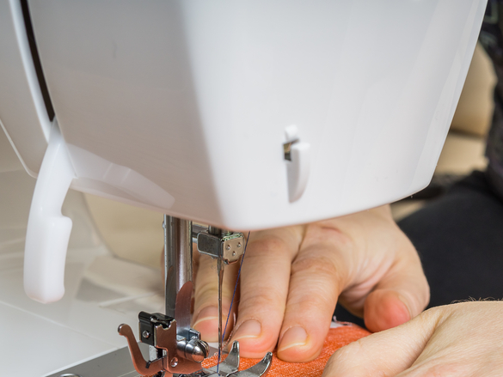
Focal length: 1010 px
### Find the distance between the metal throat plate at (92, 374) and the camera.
approx. 11.6 inches

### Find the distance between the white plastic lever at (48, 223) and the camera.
approx. 10.0 inches

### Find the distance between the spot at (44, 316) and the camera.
approx. 13.0 inches

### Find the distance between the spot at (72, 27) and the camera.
approx. 9.5 inches

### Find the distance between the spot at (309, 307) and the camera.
approx. 12.6 inches

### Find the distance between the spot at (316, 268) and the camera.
approx. 13.4 inches

